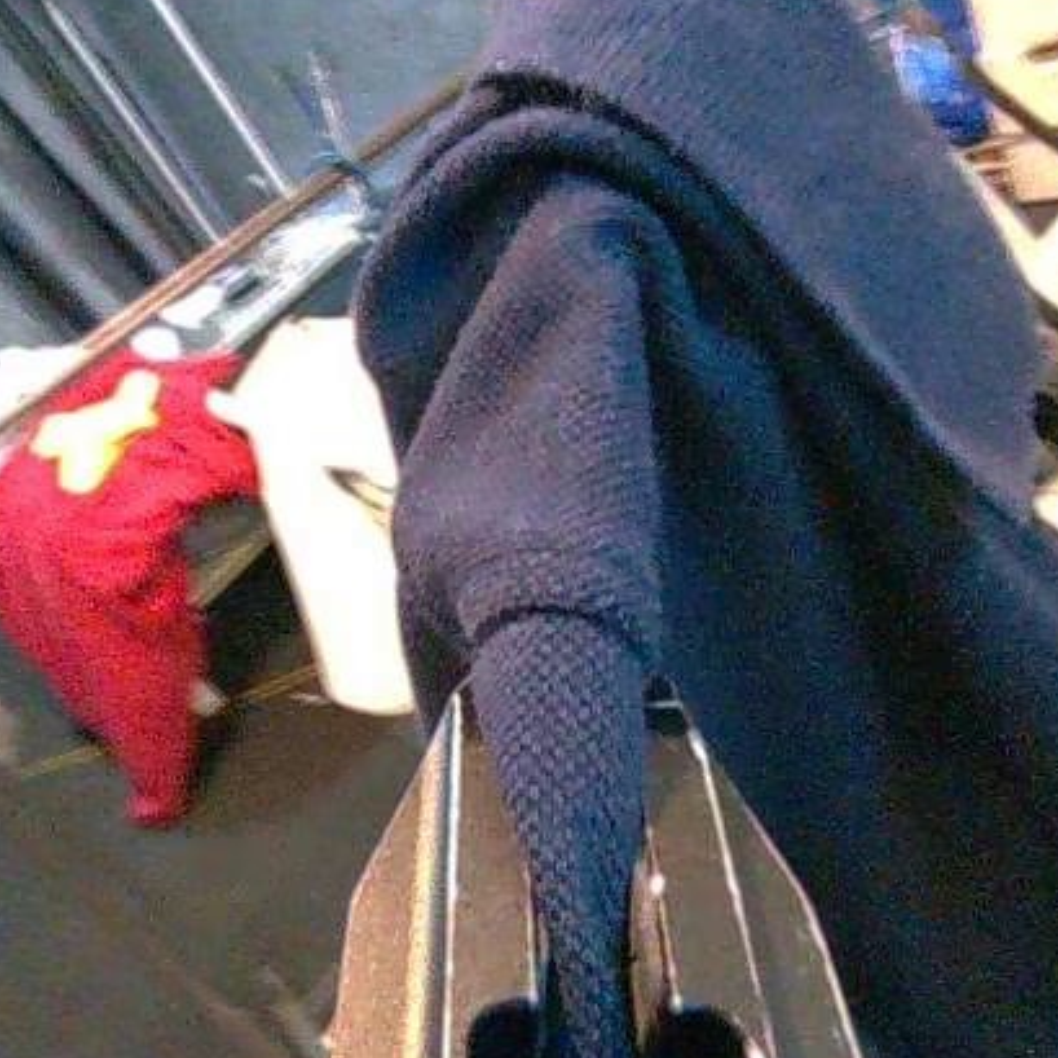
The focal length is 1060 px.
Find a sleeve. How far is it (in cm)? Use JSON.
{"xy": [531, 490], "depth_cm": 8.5}
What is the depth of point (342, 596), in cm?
98.9
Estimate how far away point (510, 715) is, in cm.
7.5
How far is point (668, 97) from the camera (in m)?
0.098
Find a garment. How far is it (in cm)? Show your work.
Location: (697, 322)
Edge pixels: (413, 684), (1032, 512)
Size in the image = √((1032 − 413)² + (684 − 512)²) = 642 px
True size ≈ 6.7 cm
Distance from the camera = focal length × true size / size in the image = 1060 × 6.7 / 642 = 11.1 cm
